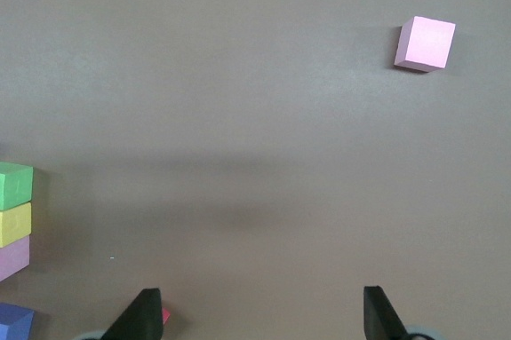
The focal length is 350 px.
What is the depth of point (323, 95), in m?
0.556
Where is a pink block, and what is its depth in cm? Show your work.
Location: (425, 40)
Edge pixels: (399, 39), (449, 49)
Span in pixels = sqrt((449 - 399)^2 + (49 - 39)^2) = 51 px
Actual span ≈ 7.3 cm
Distance = focal length * actual span / span in pixels = 350 * 7.3 / 51 = 50.1 cm
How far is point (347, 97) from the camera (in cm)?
55.5
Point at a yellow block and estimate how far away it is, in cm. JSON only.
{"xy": [16, 218], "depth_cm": 57.0}
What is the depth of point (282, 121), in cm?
56.5
